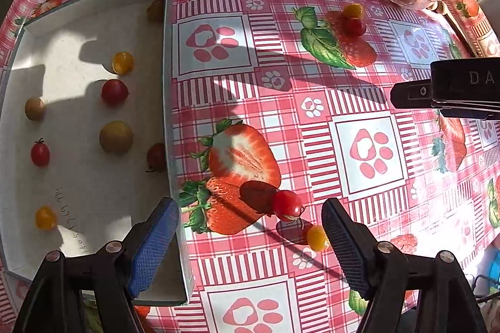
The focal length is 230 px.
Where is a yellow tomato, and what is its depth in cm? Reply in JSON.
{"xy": [123, 62], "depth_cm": 17.4}
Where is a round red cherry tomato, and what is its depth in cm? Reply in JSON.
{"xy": [287, 207], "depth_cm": 15.6}
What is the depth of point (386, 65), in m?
0.211
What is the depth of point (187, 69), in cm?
19.4
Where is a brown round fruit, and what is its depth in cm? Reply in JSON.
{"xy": [115, 134], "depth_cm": 15.1}
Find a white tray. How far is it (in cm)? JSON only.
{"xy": [98, 193], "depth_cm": 16.1}
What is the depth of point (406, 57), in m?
0.218
